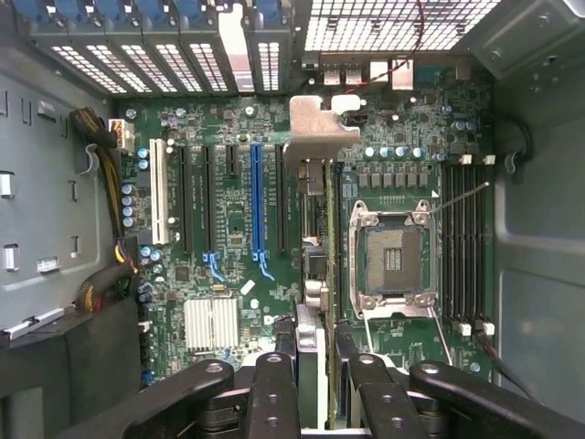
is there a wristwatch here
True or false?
false
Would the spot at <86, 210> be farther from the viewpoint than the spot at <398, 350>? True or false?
false
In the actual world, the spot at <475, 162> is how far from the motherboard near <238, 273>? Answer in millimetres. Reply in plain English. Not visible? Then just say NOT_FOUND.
That's roughly 220 millimeters.
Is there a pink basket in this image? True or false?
false
